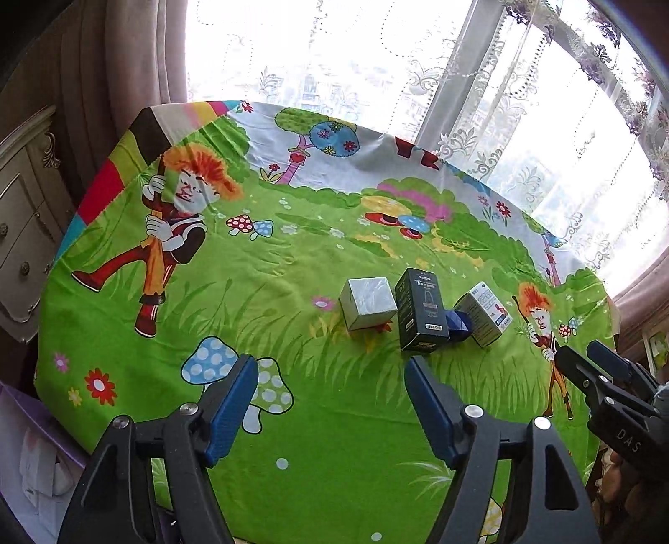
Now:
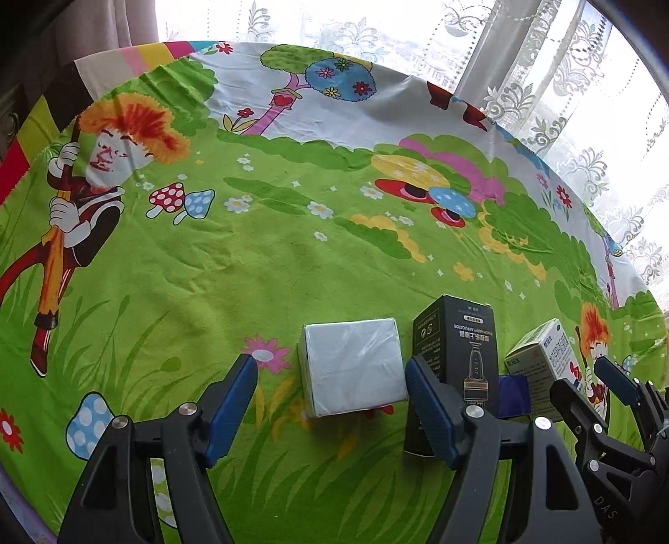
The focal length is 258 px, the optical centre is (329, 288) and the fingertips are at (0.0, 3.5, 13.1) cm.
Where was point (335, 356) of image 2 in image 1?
[363, 292]
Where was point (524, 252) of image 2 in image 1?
[466, 250]
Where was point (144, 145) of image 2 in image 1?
[212, 185]
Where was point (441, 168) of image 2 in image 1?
[405, 202]
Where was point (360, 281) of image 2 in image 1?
[365, 268]
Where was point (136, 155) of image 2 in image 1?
[208, 192]
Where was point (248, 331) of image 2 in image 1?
[312, 293]
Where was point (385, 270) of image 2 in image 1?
[376, 263]
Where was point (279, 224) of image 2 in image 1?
[316, 240]
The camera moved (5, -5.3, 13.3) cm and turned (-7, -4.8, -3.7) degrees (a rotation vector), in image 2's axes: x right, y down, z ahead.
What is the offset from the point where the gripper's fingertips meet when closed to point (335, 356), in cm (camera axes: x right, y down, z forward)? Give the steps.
Same point in image 1: (363, 292)
Lens distortion: small
Corrected for the turn = (363, 292) rotated by (7, 4.8, 3.7) degrees = (386, 263)
Shift in y = 263 − 356 = -93 px
Pixels from centre = 263 − 288 = -25 px
Depth = (focal length × move down − pixels from centre × move ahead) / shift = (258 × (-5.3) − (-25) × 13.3) / (-93) = (-1367.4 − (-332.5)) / (-93) = -1034.9 / (-93) = 11.1 cm
Right of the camera = (x − centre x) × depth / focal length = (335 − 329) × 11.1 / 258 = 0.3 cm
Down from the camera = (y − centre y) × depth / focal length = (356 − 288) × 11.1 / 258 = 2.9 cm
Offset = (right, down, depth) − fingertips = (0.3, 2.9, 11.1) − (0.0, 3.5, 13.1) = (0.3, -0.6, -2.0) cm
Between the fingers? yes
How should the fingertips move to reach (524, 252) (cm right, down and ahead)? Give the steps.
Same point in image 1: (466, 250)
Lens distortion: too large to triangulate
Depth by eye ≈ 22.2 cm
Right of the camera ≈ 21.5 cm
Down from the camera ≈ -4.0 cm
Offset = (right, down, depth) − fingertips = (21.5, -4.0, 22.2) − (0.0, 3.5, 13.1) = (21.5, -7.5, 9.1) cm
Between the fingers? no
